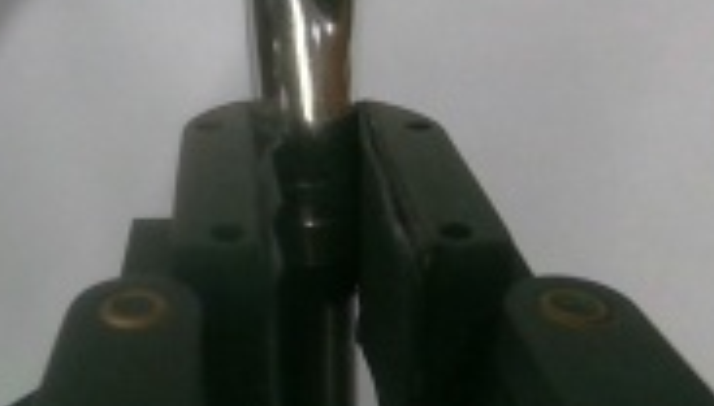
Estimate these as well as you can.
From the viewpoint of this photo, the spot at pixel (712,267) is 18.4 centimeters away.
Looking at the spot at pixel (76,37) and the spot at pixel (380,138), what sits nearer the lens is the spot at pixel (380,138).
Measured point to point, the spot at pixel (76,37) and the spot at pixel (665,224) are 12.3 centimeters apart.
